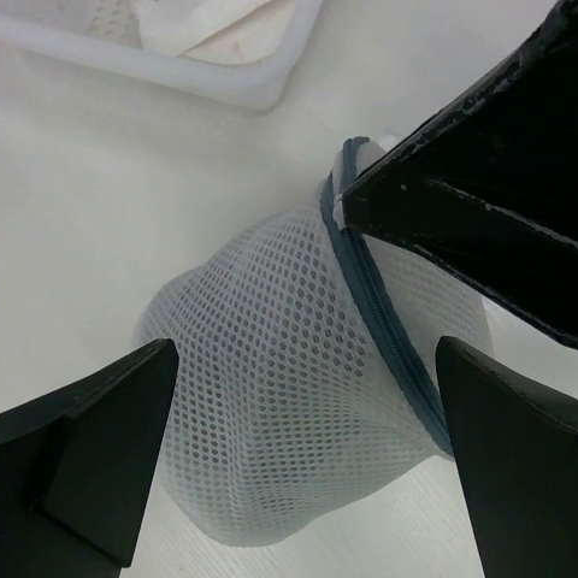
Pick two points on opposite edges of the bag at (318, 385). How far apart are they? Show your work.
Real span ≈ 12.1 cm
Edges: (225, 247), (385, 485)
Apparent span = √((385 - 225)² + (485 - 247)²) = 287 px
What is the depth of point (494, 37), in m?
0.35
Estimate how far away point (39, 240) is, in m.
0.38
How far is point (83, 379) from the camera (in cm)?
10.7
